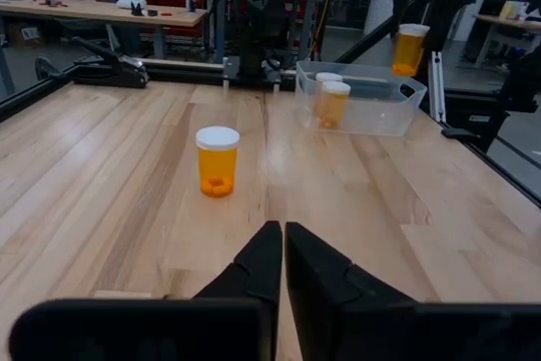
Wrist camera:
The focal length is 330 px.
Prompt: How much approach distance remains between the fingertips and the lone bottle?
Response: The lone bottle: 233 mm.

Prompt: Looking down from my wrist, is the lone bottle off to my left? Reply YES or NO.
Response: YES

